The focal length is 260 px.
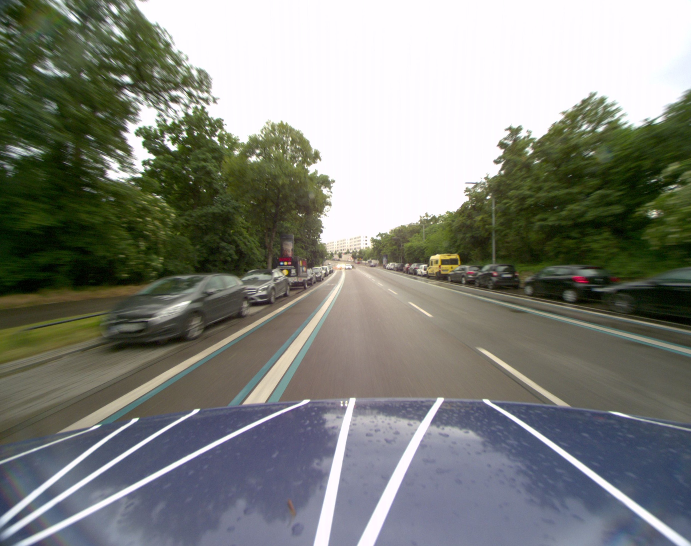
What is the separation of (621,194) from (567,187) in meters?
2.60

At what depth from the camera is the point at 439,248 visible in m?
35.0

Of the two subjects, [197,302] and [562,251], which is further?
[562,251]

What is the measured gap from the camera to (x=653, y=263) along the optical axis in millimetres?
10973

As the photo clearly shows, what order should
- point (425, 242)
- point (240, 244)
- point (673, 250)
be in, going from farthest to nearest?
1. point (425, 242)
2. point (240, 244)
3. point (673, 250)

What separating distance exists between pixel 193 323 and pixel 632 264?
16.8 m

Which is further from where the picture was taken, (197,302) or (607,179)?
(607,179)

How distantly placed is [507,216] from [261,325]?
1982cm

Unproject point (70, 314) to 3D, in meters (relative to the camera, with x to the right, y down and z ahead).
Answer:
(-9.54, 1.43, 9.40)

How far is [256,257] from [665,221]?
97.9 feet

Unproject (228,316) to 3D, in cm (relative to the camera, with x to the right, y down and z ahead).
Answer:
(-322, 121, 735)

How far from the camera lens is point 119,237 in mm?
11350

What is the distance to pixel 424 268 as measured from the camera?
31893 millimetres

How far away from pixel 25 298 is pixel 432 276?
27.6 metres

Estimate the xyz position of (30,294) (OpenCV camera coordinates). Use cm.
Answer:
(-1386, 92, 1197)

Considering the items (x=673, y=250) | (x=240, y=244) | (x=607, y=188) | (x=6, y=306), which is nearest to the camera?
(x=6, y=306)

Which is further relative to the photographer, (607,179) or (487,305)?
(607,179)

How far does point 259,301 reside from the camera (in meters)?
10.5

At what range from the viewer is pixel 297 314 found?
929 centimetres

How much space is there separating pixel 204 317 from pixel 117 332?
1.52m

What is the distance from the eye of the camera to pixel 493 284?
49.5ft

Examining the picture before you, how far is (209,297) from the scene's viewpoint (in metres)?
6.41

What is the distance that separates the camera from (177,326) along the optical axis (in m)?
5.39
